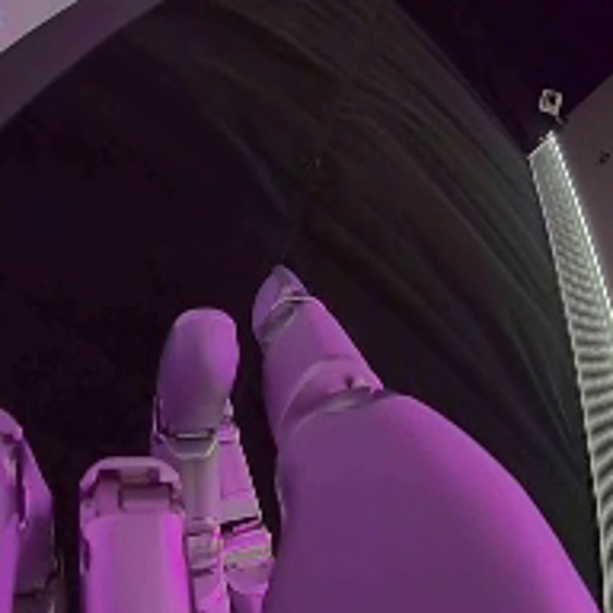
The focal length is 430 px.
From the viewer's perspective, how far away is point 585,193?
217.1 cm

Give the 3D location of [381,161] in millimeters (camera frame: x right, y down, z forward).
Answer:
(242, -390, 1420)

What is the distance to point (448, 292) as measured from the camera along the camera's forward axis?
1313mm

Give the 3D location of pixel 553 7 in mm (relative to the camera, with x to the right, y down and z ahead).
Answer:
(1485, -1588, 2313)

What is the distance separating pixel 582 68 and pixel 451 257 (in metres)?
2.07

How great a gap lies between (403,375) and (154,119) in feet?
2.50

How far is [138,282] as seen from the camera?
2.492ft

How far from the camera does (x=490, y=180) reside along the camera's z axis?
6.415 feet

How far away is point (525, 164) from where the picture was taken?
2.50 metres

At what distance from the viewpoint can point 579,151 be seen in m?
2.38

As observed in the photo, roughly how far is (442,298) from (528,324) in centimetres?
53.0

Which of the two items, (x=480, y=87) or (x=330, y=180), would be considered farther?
(x=480, y=87)

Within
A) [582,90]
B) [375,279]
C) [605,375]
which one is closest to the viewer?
[375,279]

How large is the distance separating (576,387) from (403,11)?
1.97 metres

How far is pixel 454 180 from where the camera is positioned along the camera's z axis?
5.560ft

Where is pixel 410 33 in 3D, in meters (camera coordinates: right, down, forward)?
(0.551, -1.237, 2.268)

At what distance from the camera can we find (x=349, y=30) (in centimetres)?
179.0

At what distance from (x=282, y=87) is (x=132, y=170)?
0.59m

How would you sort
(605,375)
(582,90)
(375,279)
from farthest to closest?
(582,90)
(605,375)
(375,279)

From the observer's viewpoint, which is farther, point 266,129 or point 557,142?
point 557,142

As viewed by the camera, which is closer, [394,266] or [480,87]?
[394,266]

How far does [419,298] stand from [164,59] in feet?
2.82

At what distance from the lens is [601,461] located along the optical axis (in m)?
1.33
